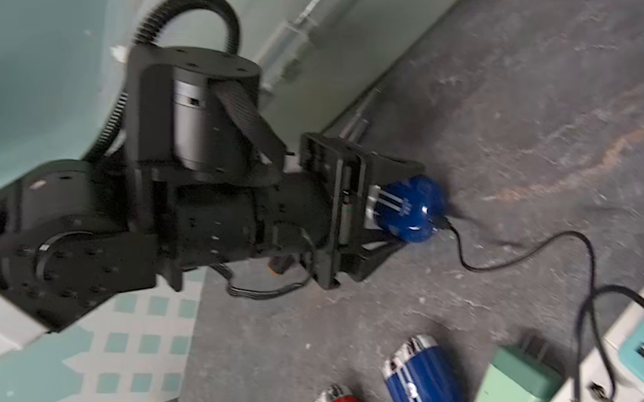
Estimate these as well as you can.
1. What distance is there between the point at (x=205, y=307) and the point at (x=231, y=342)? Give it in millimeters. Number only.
107
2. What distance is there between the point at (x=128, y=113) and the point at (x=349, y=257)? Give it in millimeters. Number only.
174
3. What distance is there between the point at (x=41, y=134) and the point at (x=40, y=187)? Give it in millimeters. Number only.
494
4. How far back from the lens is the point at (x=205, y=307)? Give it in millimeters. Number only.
729
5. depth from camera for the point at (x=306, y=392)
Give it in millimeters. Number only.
485
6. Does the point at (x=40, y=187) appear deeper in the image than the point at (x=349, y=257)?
no
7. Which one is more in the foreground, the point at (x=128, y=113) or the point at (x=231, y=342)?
point at (x=128, y=113)
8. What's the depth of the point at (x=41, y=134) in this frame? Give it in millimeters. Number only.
695
